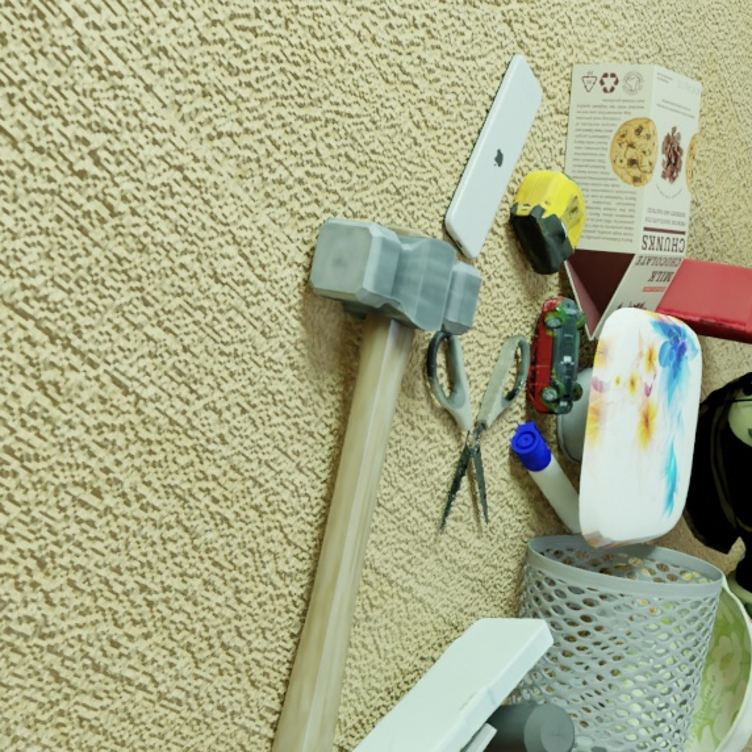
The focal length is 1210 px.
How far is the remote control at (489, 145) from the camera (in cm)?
83.3
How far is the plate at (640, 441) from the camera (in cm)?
96.0
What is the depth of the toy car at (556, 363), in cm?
93.0
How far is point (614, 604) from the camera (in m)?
1.065
